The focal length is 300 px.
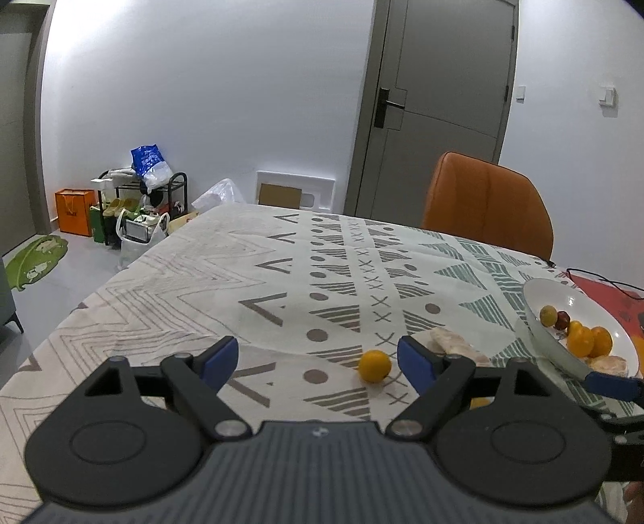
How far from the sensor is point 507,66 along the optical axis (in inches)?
48.04

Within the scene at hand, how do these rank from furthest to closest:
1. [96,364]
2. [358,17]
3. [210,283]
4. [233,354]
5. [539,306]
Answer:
[358,17] → [539,306] → [210,283] → [96,364] → [233,354]

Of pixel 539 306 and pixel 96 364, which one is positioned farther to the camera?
pixel 539 306

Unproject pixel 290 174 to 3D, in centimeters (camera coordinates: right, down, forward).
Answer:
(-16.7, -53.2, 163.1)

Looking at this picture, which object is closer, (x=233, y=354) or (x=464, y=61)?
(x=233, y=354)

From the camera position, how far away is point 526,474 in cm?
3.7

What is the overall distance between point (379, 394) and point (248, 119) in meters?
1.673

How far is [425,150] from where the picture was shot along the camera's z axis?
153.7 centimetres

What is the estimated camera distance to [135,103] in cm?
145.2

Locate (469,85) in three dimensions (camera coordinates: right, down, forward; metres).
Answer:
(0.859, -1.052, 1.321)

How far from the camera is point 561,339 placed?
27.7 centimetres

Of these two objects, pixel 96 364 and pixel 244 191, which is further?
pixel 244 191

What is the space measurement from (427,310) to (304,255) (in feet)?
0.543

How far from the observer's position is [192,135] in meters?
1.565

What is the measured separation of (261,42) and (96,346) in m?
1.732

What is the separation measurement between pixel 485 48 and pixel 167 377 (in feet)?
6.593

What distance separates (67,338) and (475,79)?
1953 millimetres

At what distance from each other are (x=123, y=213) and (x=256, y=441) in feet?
5.983

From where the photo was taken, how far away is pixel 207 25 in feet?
4.036

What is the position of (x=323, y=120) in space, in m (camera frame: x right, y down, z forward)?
(0.024, -0.817, 1.506)

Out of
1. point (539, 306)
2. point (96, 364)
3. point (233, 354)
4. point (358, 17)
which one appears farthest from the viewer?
point (358, 17)

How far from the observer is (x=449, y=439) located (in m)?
0.052

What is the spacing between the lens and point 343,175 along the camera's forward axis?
1.645 meters
